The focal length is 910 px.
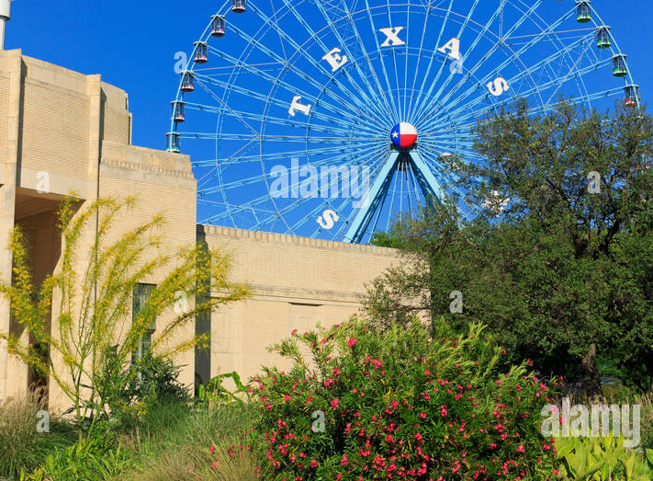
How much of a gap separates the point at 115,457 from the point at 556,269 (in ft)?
44.9

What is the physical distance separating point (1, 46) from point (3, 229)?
7.04 metres

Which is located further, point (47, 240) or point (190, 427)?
point (47, 240)

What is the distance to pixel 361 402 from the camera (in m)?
10.3

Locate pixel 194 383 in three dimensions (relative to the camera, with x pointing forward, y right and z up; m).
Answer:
(26.38, -3.82, -4.11)

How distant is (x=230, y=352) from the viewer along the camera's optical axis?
29381 mm

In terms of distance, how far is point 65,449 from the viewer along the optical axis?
1397 cm

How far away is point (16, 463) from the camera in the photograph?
13.5 m

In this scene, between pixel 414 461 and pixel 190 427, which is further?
pixel 190 427

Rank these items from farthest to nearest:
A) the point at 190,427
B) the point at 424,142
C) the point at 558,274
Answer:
the point at 424,142 → the point at 558,274 → the point at 190,427

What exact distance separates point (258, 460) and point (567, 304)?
555 inches

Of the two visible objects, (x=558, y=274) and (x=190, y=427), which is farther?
(x=558, y=274)

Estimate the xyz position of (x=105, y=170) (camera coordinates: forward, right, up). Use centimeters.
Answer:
(2557, -622, 196)

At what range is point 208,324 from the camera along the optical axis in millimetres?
28314

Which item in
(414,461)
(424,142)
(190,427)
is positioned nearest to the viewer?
(414,461)

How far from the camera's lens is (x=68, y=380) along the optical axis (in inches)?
919

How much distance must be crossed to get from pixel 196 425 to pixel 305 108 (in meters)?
23.9

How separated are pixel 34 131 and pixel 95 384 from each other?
1076cm

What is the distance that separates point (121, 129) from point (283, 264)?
739 cm

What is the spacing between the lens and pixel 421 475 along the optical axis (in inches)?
396

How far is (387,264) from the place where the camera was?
3454 centimetres

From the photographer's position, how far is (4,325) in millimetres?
22804

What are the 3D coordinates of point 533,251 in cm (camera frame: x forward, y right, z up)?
(2377, 537, -28)
